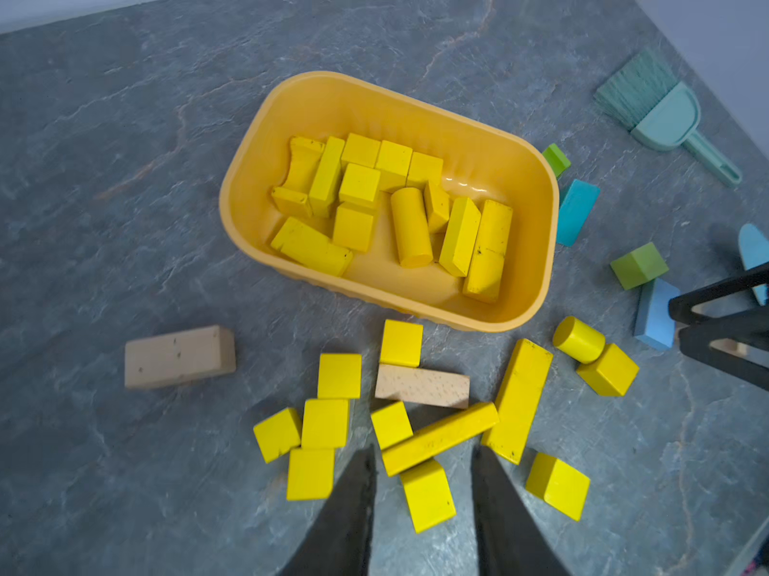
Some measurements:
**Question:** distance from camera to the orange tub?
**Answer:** ~283 millimeters

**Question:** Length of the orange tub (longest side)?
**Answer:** ~244 millimeters

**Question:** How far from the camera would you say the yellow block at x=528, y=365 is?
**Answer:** ~274 millimeters

